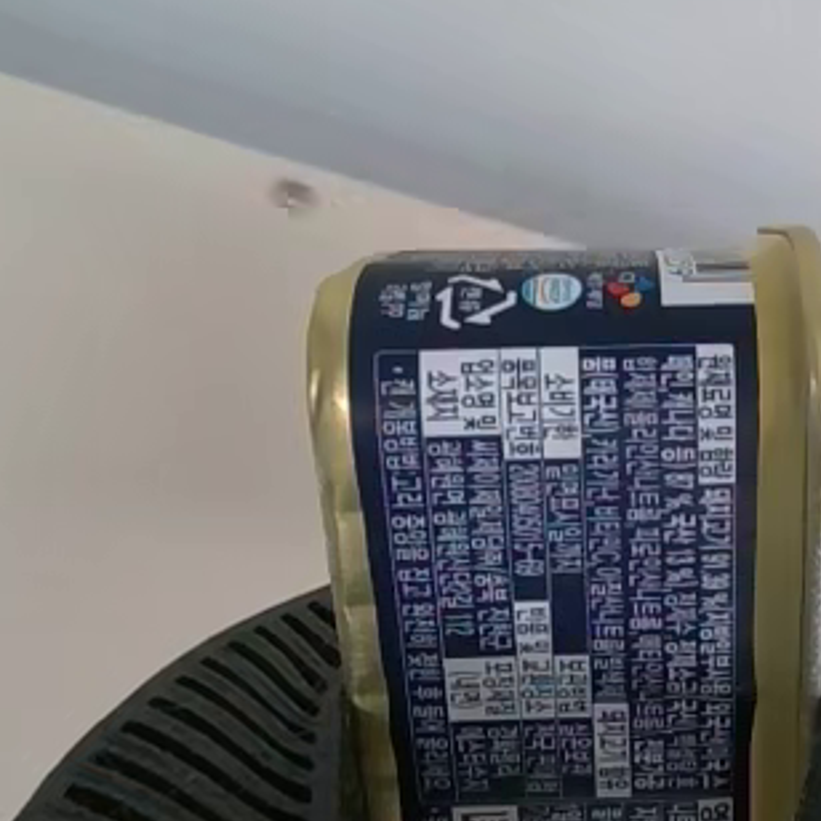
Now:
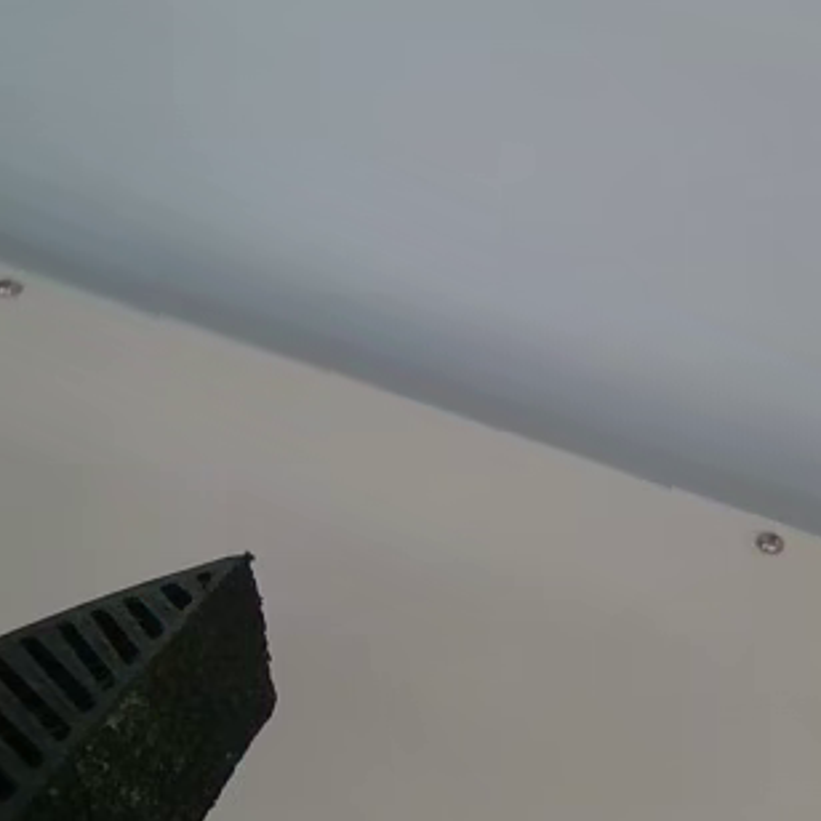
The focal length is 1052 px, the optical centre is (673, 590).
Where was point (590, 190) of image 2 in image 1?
out of view
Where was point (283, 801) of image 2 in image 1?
out of view
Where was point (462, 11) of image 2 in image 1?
out of view
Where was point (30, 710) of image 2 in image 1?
on the gripper
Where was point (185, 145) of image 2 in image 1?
out of view
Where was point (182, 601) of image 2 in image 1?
on the gripper
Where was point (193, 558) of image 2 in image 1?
out of view
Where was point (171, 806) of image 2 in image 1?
on the gripper
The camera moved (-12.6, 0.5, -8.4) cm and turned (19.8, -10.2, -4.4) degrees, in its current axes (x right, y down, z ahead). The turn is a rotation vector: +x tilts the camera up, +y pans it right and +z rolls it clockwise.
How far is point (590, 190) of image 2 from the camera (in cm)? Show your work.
Same point in image 1: out of view, so can't triangulate
Depth ≈ 51.5 cm
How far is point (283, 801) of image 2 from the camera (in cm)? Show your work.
Same point in image 1: out of view, so can't triangulate
Depth ≈ 40.3 cm
